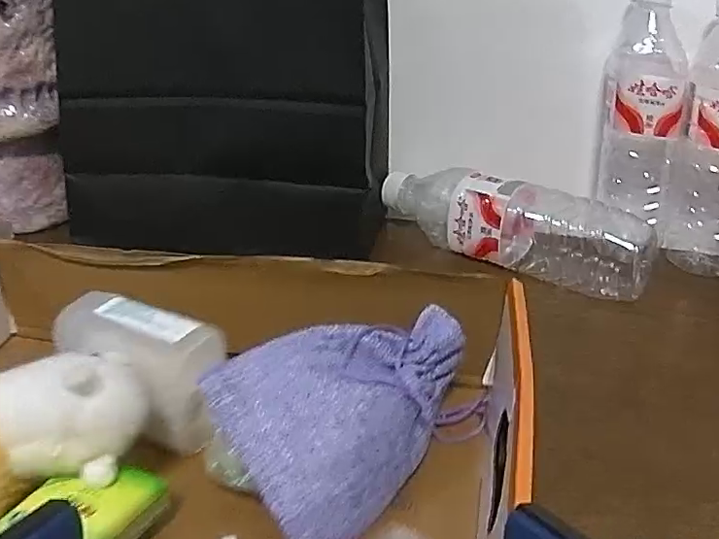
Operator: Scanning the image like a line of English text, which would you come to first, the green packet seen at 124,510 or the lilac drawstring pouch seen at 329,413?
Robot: the green packet
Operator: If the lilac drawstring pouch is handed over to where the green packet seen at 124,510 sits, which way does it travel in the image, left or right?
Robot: left
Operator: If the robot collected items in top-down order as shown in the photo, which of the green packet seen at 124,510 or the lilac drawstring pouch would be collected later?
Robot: the green packet
